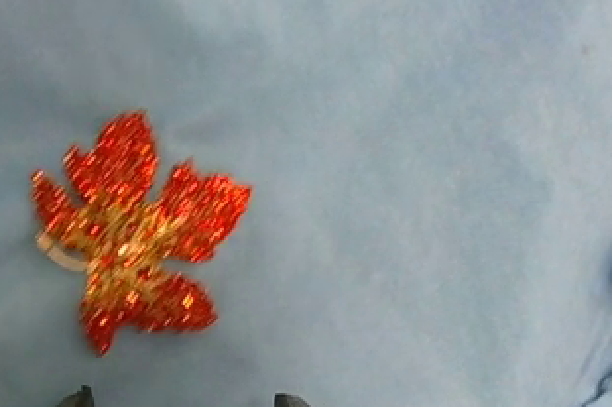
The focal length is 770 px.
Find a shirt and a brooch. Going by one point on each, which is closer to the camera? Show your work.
Shirt: pixel (514, 252), depth ≈ 19.5 cm
Brooch: pixel (115, 236), depth ≈ 15.0 cm
Compare the depths: 15.0 < 19.5
Closer to the camera: brooch
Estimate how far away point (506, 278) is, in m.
0.195
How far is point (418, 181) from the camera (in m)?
0.181
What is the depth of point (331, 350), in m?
0.173
